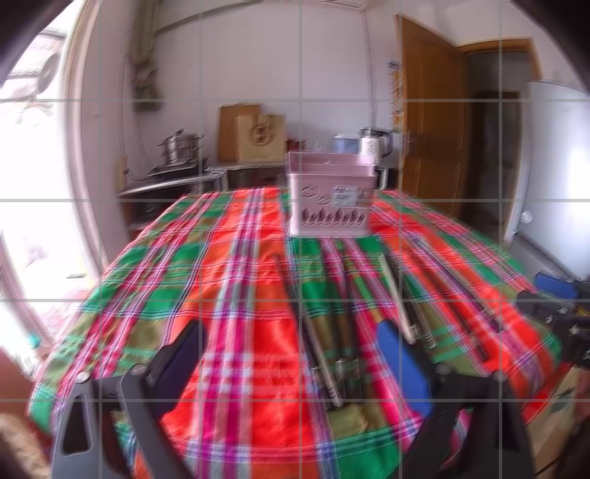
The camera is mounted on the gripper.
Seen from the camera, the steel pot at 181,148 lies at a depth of 1.202 m.
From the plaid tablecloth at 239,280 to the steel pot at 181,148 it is 1.344 m.
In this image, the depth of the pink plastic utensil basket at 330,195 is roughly 0.354 m.
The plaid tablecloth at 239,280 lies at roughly 0.274 m from the camera.
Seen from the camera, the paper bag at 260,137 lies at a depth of 1.290 m.
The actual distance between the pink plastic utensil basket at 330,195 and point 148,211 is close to 1.433 m.
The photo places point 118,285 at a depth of 0.255 m.
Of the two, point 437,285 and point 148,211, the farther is point 148,211.
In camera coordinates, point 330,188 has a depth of 0.348 m.
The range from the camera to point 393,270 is 0.290 m.
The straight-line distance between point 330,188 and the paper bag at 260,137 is 1.175 m.
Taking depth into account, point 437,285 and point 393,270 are 0.068 m apart.
